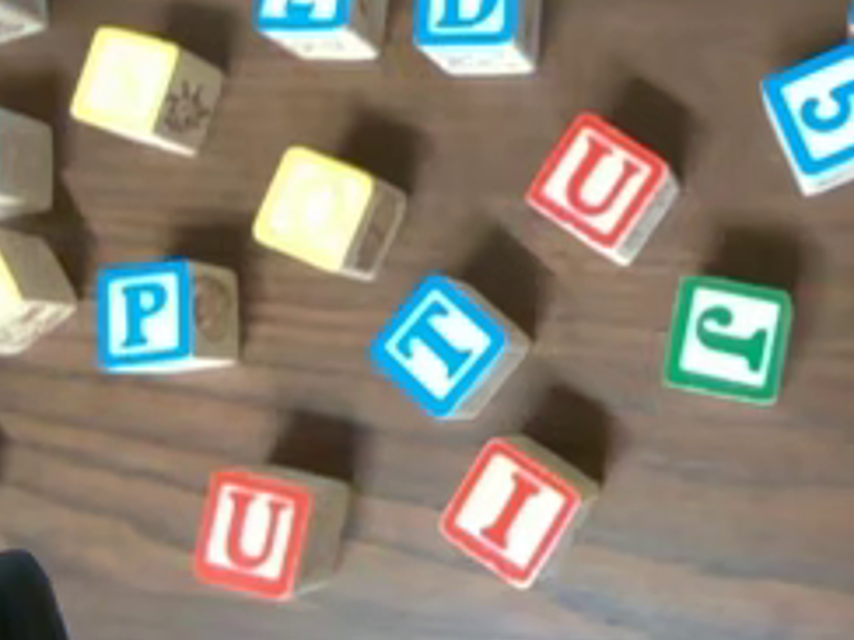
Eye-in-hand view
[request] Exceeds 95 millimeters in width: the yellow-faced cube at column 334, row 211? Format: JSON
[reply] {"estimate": false}
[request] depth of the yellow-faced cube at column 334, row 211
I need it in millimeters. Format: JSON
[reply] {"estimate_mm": 331}
